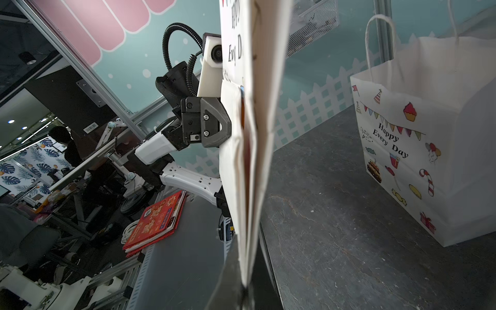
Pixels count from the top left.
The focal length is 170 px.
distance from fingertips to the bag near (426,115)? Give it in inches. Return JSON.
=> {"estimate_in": 11.3}
